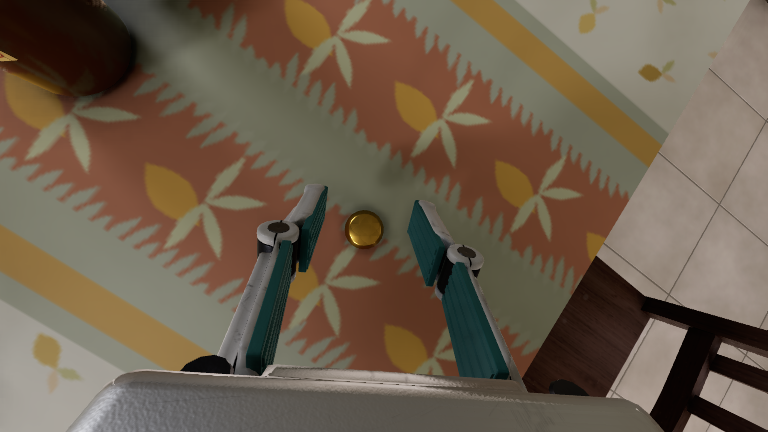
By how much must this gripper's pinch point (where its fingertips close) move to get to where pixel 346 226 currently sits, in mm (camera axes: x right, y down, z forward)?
(-22, 5, 60)

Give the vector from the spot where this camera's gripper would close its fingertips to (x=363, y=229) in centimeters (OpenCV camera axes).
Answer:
(-0.8, 0.7, 5.8)

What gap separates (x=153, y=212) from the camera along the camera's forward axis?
214 mm

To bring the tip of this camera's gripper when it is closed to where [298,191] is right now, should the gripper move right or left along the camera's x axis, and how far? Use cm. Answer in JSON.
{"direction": "left", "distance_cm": 6.0}

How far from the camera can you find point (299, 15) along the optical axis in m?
0.233

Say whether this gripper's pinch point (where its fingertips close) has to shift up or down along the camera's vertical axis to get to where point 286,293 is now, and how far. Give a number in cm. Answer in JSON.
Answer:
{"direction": "down", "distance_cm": 2.6}

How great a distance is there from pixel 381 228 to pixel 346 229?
0.028m

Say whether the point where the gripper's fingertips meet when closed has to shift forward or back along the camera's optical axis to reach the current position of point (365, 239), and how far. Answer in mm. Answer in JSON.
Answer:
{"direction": "forward", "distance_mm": 58}

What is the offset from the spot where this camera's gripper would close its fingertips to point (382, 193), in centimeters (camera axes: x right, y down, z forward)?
(0.7, -2.2, 6.7)

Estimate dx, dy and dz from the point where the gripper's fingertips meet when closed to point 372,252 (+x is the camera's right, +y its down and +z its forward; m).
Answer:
(-0.001, 0.026, 0.065)

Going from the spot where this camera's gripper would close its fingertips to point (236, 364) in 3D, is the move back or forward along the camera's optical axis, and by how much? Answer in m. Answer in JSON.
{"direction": "back", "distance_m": 0.101}

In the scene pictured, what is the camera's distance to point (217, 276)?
0.219 m

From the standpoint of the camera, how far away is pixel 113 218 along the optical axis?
21.0cm

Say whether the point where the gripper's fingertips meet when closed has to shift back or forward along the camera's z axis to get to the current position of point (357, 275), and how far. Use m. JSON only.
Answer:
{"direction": "forward", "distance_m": 0.062}

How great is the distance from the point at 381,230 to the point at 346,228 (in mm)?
28

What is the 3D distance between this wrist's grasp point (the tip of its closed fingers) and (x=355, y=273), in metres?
0.077

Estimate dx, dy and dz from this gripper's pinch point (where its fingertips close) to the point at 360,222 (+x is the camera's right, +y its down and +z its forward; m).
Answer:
(-0.010, 0.001, 0.057)

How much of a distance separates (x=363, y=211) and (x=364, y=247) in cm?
2.9

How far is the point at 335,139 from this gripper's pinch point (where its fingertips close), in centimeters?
9.6

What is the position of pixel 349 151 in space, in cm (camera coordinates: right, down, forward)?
(-2.8, -5.3, 23.6)
